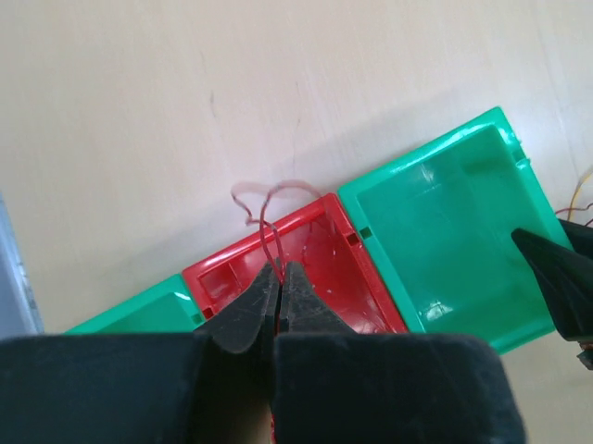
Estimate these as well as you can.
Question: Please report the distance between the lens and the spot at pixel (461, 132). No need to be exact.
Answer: 9 inches

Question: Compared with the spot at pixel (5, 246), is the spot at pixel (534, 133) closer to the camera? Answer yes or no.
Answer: Yes

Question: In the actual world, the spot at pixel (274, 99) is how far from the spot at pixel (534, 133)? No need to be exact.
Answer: 9 inches

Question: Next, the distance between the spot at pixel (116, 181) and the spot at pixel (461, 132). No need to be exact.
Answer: 11 inches

